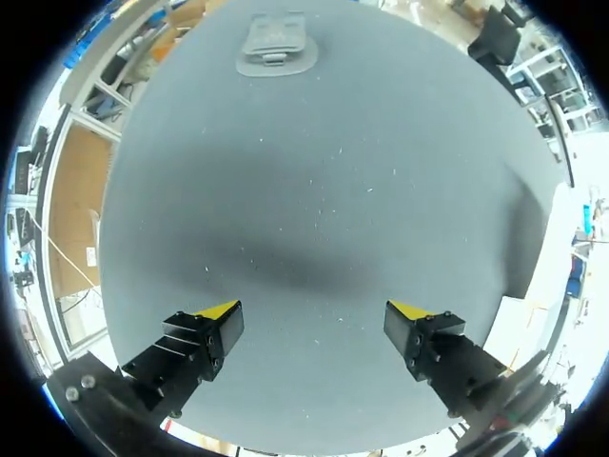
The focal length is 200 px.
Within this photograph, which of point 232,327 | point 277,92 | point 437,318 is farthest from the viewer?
point 277,92

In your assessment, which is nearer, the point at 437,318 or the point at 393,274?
the point at 437,318

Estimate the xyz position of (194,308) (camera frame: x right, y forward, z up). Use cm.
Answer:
(-10.2, 14.1, -6.2)

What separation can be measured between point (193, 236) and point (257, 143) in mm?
90

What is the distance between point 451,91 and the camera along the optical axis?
0.520 feet

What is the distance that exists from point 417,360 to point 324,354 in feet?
0.35

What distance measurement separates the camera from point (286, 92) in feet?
0.47

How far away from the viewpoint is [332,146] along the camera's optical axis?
14.8 cm

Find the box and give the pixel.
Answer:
(277, 46)

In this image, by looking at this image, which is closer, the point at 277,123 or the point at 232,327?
the point at 232,327

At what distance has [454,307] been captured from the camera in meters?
0.16

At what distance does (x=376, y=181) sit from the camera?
151 mm

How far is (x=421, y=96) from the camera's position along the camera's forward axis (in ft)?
0.51

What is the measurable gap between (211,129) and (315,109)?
91 mm

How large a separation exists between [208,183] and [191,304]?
10.2 cm

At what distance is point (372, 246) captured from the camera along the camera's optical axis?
15.2 centimetres

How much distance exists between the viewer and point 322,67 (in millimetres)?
144

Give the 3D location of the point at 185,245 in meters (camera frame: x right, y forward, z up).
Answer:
(-0.105, 0.139, -0.008)
